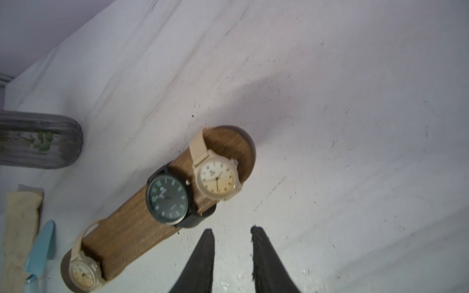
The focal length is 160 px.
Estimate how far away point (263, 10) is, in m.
0.224
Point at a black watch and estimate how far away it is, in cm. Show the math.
Position in the image: (170, 197)
Edges: (148, 179), (198, 223)
Span in pixels = sqrt((198 - 148)^2 + (223 - 179)^2) = 67 px
Physical span: about 5.7 cm
Depth = focal length * physical span / span in pixels = 160 * 5.7 / 67 = 13.6 cm
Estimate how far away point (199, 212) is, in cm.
13.9
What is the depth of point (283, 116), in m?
0.200
